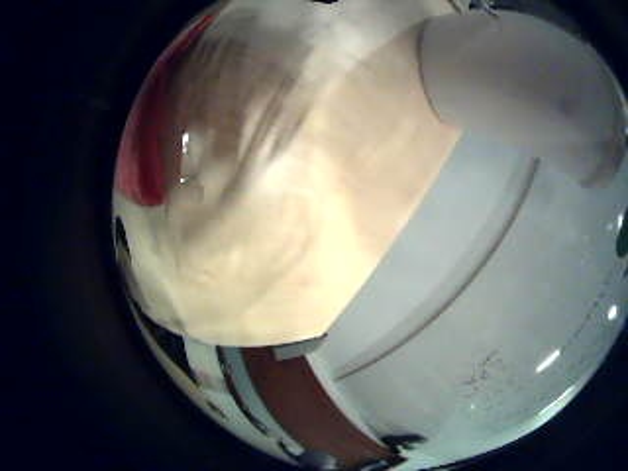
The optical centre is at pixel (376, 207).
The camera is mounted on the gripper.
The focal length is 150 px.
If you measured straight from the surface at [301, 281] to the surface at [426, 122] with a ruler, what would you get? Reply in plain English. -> Roughly 259 millimetres.
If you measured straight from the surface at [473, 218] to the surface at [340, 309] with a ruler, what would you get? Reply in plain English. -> Roughly 576 millimetres.
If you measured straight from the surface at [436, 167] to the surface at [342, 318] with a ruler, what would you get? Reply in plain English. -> Roughly 1092 millimetres.
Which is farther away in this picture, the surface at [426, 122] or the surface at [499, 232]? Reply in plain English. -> That would be the surface at [499, 232].
